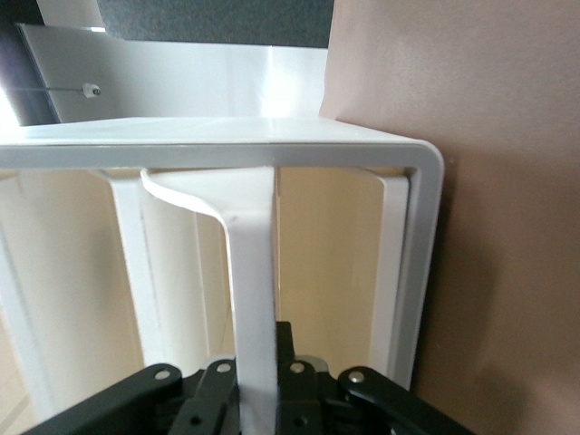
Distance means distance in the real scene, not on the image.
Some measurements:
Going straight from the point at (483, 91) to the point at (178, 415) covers 16.2 centimetres.
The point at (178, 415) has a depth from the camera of 8.8 centimetres.
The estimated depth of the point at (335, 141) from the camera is 16.3 centimetres.
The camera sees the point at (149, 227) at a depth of 18.3 centimetres.
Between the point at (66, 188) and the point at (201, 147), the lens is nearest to the point at (201, 147).
